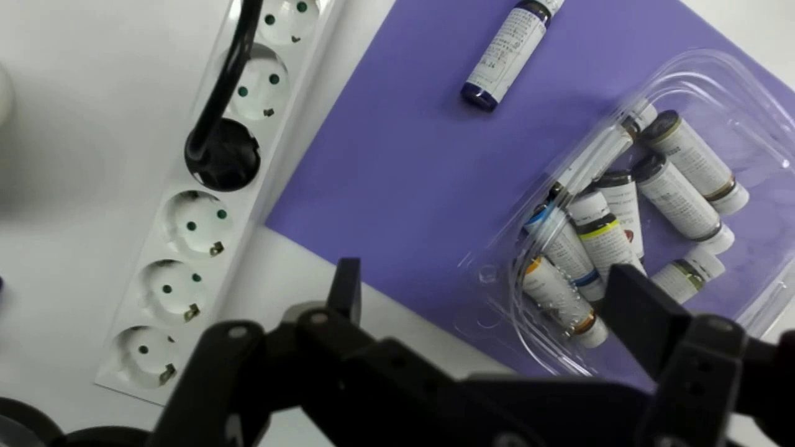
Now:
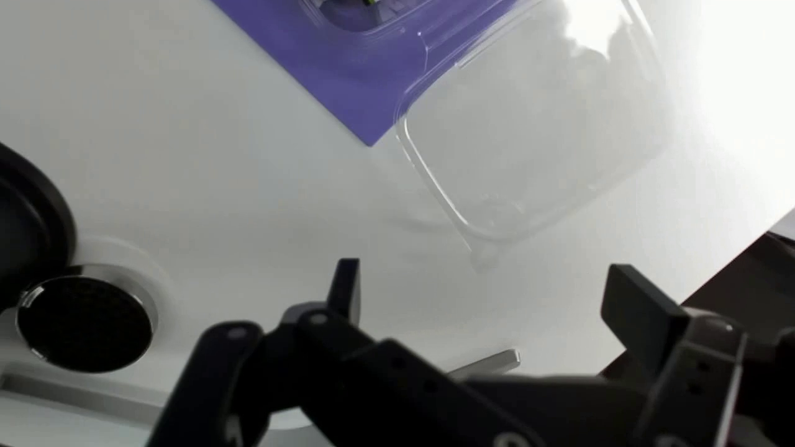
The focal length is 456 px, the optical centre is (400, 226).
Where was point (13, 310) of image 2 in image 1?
out of view
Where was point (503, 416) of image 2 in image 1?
on the gripper
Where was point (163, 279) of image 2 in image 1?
out of view
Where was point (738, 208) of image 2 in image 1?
out of view
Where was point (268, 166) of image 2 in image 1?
out of view
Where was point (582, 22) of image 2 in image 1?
out of view
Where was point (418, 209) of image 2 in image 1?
out of view
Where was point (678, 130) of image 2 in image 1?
out of view
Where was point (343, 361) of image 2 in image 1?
on the gripper
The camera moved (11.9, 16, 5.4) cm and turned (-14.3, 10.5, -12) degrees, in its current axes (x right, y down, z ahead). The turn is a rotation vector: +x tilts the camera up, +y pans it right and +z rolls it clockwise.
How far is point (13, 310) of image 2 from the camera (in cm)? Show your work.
Same point in image 1: out of view, so can't triangulate
Depth by eye ≈ 35.5 cm
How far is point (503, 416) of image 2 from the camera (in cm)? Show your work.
Same point in image 1: it moves with the camera, so can't triangulate
Depth by eye ≈ 7.5 cm
